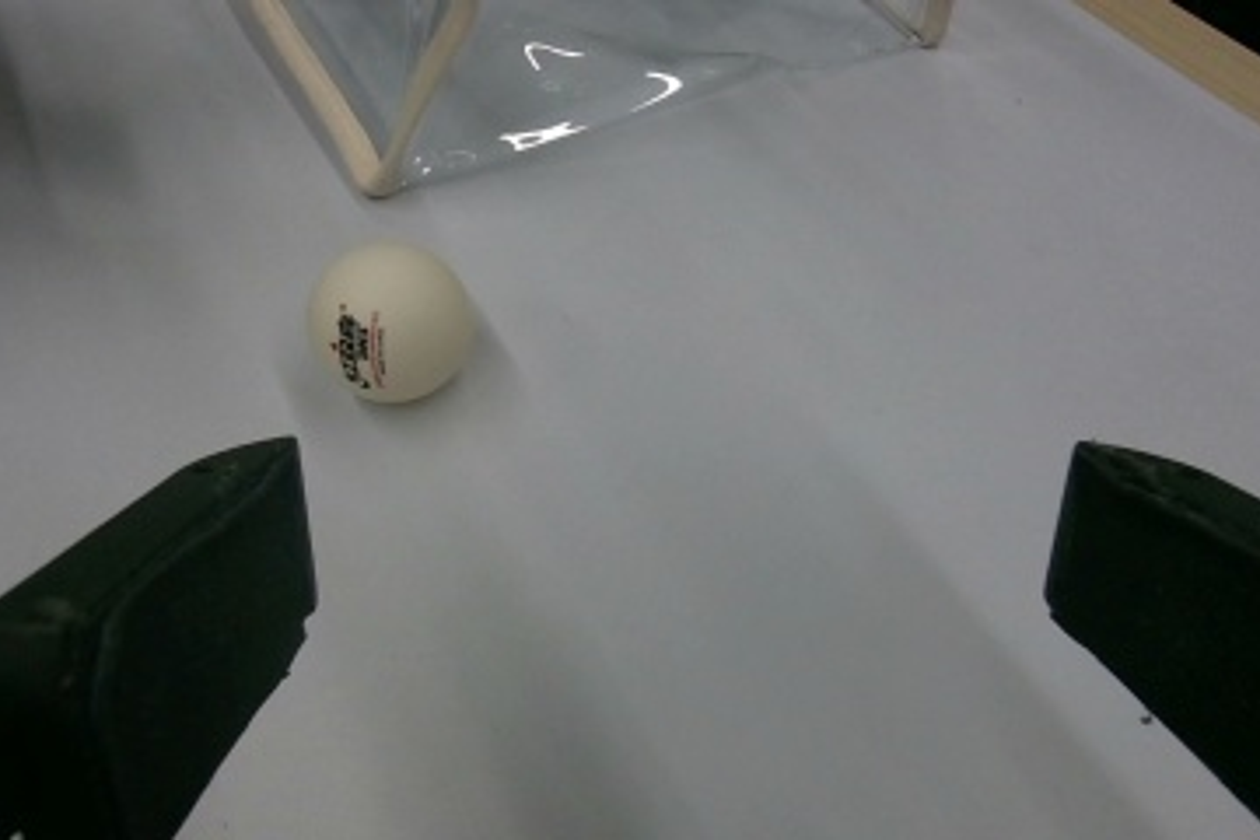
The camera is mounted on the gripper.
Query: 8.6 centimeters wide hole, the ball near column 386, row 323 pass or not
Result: Yep
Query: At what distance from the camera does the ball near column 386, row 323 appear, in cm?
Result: 17.2 centimeters
